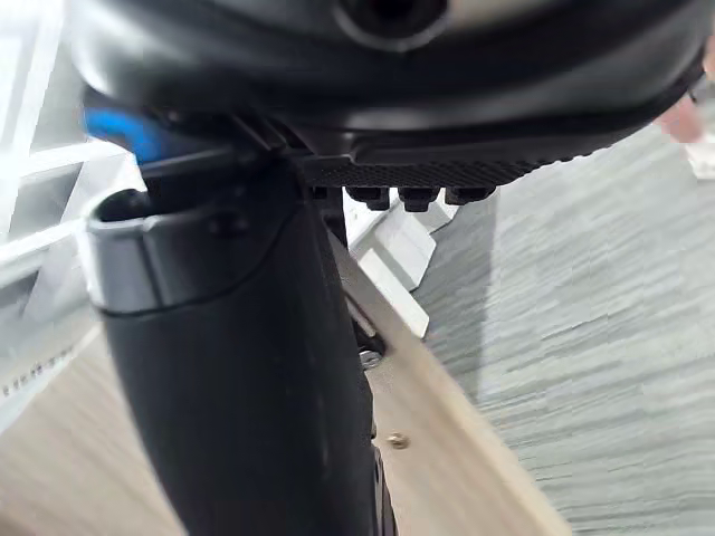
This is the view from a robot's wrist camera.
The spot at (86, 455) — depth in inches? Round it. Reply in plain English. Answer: Depth: 5 inches.
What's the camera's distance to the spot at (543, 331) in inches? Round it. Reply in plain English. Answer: I'd estimate 43 inches.
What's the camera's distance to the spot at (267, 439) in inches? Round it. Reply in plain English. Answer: It's about 2 inches away.
